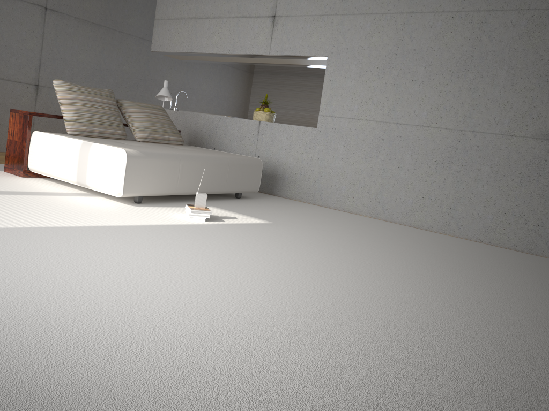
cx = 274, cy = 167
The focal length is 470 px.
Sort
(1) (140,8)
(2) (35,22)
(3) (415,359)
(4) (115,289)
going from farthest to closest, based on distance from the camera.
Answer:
1. (1) (140,8)
2. (2) (35,22)
3. (4) (115,289)
4. (3) (415,359)

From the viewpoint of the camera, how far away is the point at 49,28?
297 inches

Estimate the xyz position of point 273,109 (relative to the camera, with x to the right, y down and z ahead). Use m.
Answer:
(-0.03, -1.42, 11.65)

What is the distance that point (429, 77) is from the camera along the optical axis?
549cm

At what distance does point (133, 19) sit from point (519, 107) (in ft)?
22.3

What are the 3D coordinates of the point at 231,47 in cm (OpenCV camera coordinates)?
(-64, -181, 714)

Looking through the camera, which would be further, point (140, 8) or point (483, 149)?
point (140, 8)

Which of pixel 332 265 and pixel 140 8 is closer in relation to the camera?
pixel 332 265

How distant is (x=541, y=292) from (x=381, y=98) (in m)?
3.06

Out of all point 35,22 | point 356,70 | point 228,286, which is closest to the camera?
point 228,286

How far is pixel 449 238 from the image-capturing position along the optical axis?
200 inches

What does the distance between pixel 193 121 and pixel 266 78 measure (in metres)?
4.61

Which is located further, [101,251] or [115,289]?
[101,251]

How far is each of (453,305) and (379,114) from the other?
11.2ft

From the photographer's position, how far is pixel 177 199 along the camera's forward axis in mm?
5145

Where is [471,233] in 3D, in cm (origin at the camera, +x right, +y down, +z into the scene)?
(216, 72, 519)

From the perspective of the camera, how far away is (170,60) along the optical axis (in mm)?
9701

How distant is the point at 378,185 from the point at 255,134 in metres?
2.00

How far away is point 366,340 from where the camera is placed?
6.84 ft

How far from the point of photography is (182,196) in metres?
5.38

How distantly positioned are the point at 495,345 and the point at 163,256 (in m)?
1.88

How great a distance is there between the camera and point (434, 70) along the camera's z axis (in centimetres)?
546

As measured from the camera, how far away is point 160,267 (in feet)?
8.80
